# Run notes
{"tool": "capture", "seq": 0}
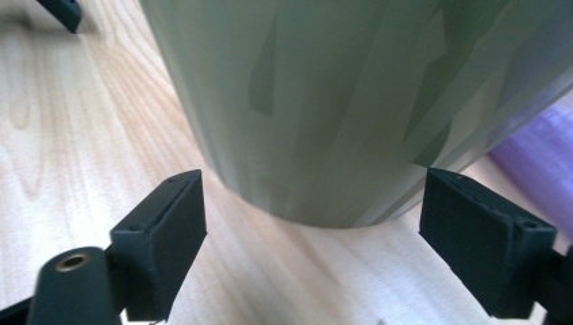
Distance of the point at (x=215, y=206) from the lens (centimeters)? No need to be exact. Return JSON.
{"result_cm": 15}
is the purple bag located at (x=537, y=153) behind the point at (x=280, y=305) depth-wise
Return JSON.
{"result": true}
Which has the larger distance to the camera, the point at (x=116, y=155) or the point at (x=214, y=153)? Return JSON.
{"result": "point at (x=116, y=155)"}
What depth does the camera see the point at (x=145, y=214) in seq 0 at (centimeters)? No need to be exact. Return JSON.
{"result_cm": 7}
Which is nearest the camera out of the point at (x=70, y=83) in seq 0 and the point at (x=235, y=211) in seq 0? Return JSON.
{"result": "point at (x=235, y=211) in seq 0"}
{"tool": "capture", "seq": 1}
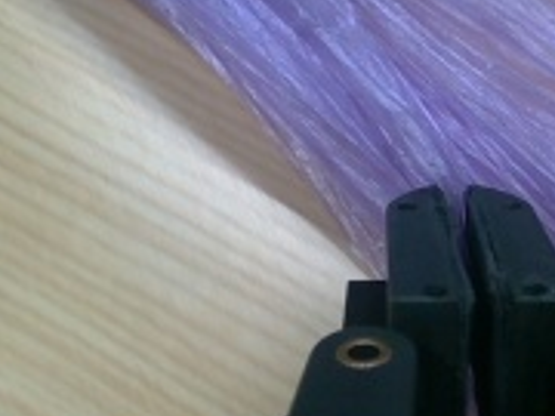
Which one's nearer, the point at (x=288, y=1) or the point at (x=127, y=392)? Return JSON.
{"result": "point at (x=127, y=392)"}
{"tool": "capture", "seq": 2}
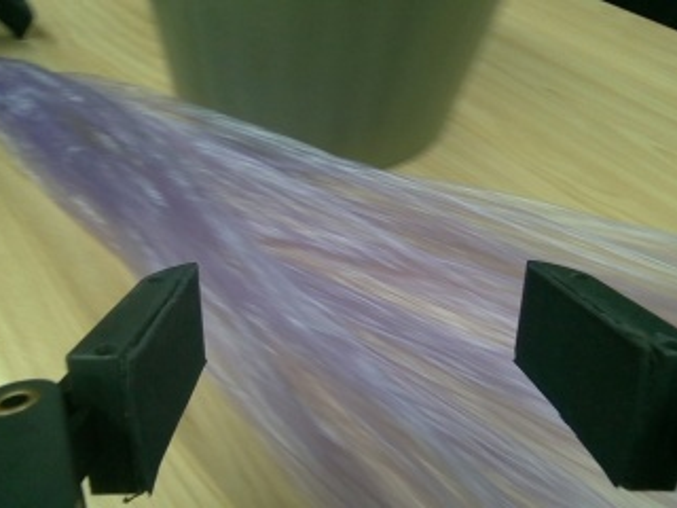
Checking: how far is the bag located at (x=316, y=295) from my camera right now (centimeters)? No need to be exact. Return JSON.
{"result_cm": 18}
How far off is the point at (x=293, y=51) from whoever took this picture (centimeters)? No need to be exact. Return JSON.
{"result_cm": 17}
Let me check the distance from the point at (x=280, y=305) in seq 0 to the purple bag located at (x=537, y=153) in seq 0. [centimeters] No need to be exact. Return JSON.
{"result_cm": 16}
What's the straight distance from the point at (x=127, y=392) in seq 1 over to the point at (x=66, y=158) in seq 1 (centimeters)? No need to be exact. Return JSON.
{"result_cm": 5}
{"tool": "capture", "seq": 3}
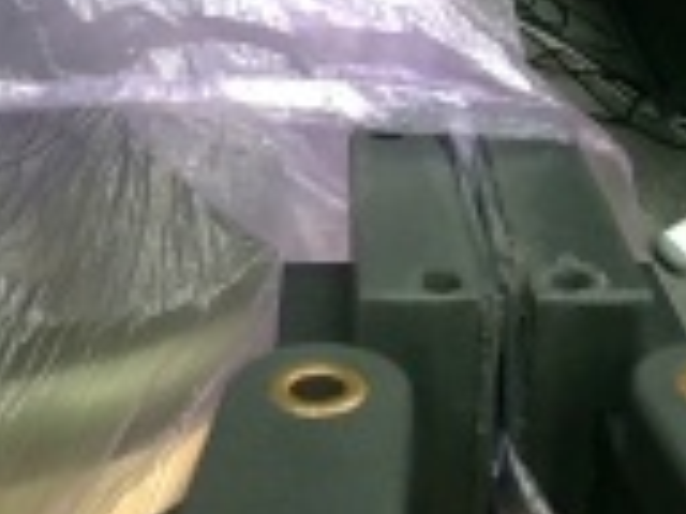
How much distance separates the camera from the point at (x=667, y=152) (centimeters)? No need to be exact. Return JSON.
{"result_cm": 194}
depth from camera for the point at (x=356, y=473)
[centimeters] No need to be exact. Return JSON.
{"result_cm": 6}
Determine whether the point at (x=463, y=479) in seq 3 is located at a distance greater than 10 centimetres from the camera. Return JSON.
{"result": false}
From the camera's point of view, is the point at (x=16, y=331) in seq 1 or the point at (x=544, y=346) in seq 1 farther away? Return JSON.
{"result": "point at (x=16, y=331) in seq 1"}
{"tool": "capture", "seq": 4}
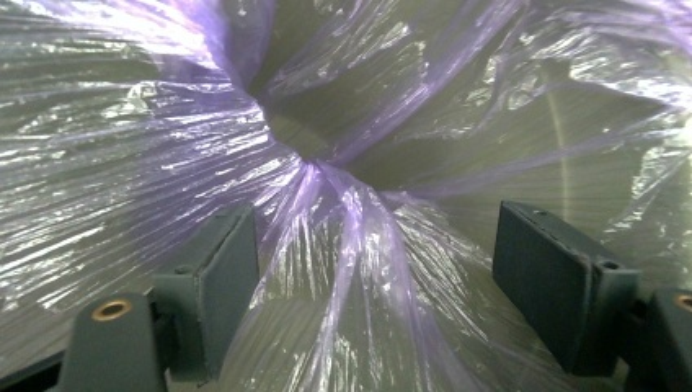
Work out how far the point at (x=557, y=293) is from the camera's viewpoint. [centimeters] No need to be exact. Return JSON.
{"result_cm": 8}
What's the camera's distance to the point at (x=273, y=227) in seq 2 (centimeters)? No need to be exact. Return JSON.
{"result_cm": 20}
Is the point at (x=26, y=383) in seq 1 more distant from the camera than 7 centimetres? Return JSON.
{"result": true}
